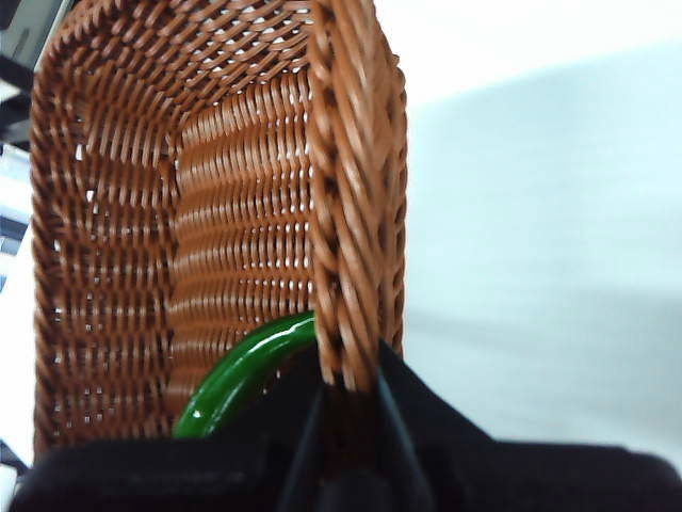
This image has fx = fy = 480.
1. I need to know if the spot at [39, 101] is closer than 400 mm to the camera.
yes
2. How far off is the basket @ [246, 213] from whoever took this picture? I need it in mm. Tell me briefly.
Looks like 220 mm.
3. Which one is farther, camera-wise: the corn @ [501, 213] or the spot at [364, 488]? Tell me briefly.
I can't find the corn in this picture.
